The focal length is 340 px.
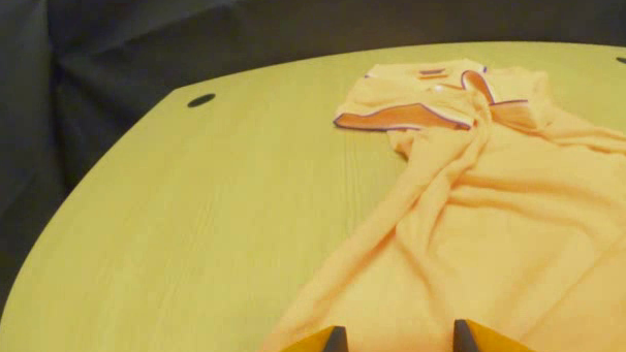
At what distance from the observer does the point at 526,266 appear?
17.6 centimetres

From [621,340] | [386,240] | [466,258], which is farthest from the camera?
[386,240]

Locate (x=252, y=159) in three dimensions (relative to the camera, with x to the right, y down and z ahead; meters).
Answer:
(-0.073, -0.022, 0.388)

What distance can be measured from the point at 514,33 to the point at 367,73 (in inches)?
16.12

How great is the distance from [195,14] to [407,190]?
0.728m

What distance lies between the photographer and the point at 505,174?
0.808ft

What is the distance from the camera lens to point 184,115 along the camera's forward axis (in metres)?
0.595

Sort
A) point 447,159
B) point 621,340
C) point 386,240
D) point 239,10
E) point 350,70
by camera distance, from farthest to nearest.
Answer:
point 239,10, point 350,70, point 447,159, point 386,240, point 621,340

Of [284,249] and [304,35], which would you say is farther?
[304,35]

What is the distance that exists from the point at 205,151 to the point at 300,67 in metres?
0.334

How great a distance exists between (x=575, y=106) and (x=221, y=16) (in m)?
0.746

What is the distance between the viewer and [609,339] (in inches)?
4.29

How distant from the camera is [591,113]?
1.016 ft

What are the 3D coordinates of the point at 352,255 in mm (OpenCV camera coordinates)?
(26, 63, 224)

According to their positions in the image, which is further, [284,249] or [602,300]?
[284,249]

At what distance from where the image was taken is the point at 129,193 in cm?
40.2

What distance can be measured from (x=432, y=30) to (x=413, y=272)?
2.088 ft

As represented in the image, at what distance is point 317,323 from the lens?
19.0 centimetres

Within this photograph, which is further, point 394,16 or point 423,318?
point 394,16

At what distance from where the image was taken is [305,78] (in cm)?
59.3

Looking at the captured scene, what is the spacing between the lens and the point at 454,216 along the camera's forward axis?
0.781 ft

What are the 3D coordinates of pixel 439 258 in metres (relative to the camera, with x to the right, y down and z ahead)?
(0.084, 0.065, 0.207)

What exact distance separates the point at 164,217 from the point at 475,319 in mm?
316
